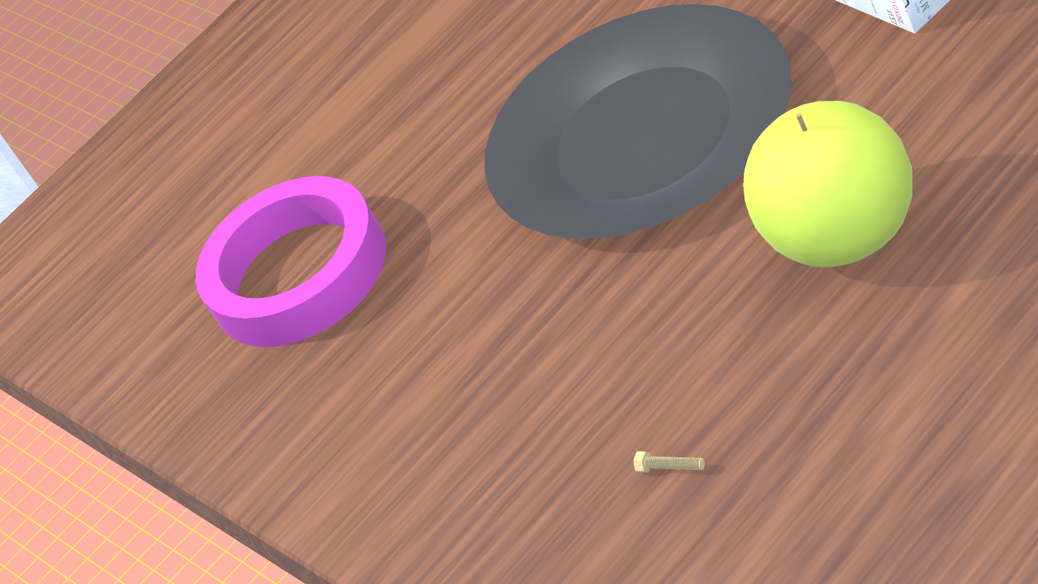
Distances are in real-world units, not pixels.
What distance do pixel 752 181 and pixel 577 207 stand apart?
5.64 inches

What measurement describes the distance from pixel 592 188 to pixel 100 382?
0.29 metres

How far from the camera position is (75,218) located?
156.5 cm

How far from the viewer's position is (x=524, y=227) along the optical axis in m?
1.41

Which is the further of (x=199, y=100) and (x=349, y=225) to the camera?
(x=199, y=100)

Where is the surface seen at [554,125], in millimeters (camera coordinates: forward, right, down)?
(1443, 19, -91)

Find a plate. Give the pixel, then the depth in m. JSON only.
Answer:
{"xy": [636, 121], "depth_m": 1.422}

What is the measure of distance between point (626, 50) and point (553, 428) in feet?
0.86

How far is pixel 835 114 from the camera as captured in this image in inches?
49.61

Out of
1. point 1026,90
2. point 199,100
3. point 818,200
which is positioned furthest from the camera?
point 199,100

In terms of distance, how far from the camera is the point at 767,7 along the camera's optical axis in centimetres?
145.2

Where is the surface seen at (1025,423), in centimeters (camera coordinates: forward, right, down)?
(118.5, 22.8, 5.9)

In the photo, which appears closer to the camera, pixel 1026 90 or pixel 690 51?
pixel 1026 90

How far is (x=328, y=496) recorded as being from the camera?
1.32 metres

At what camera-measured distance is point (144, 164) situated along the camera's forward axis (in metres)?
1.57

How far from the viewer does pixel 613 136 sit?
1421 mm

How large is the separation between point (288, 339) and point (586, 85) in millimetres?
218

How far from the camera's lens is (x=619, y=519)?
1.24 meters
